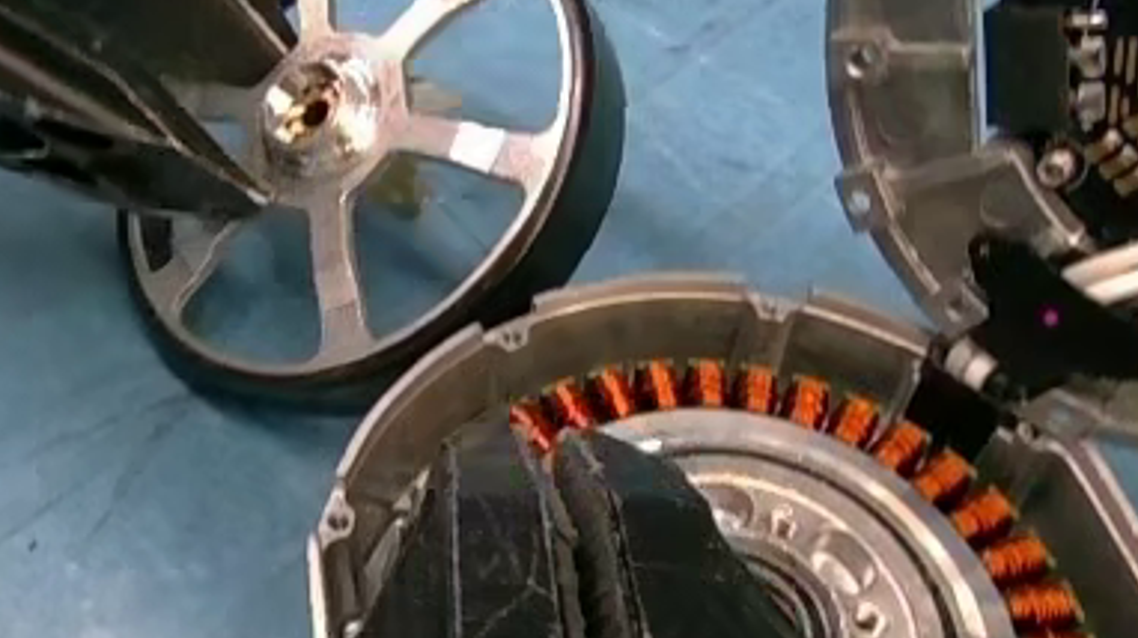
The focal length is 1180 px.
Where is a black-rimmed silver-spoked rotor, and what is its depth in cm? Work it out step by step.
Position in the image: (344, 114)
Opposite edges: (244, 92), (577, 265)
Apparent size = √((577 − 244)² + (265 − 92)²) = 375 px
Physical size ≈ 5.9 cm
Depth = focal length × physical size / apparent size = 1180 × 5.9 / 375 = 18.6 cm
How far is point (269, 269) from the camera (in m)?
0.205
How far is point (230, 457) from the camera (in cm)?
18.0
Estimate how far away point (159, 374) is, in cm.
19.1
